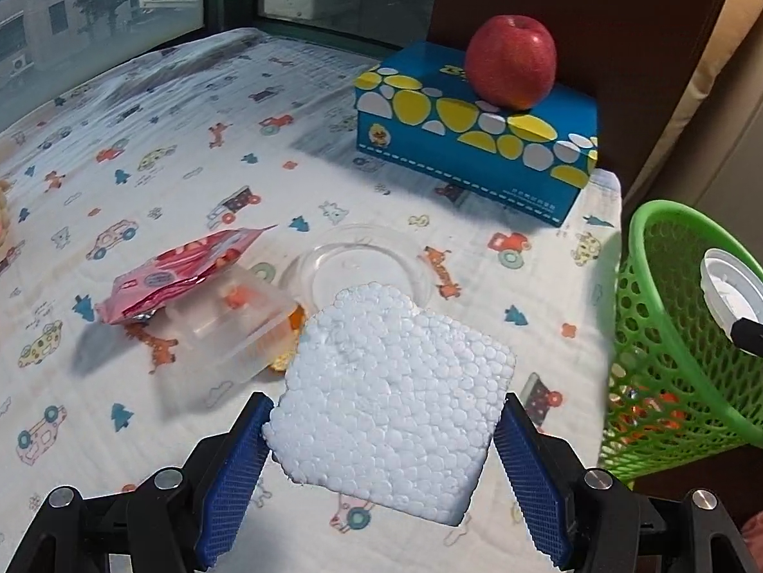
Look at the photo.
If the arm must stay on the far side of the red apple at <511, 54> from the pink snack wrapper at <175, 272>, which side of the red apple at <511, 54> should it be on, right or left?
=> right
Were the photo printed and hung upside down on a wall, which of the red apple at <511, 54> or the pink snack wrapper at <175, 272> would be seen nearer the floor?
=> the red apple
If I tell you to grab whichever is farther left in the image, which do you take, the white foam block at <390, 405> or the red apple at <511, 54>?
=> the white foam block
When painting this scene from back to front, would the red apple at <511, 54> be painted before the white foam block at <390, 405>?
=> yes
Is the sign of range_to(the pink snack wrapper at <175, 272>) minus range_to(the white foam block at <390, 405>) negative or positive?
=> positive
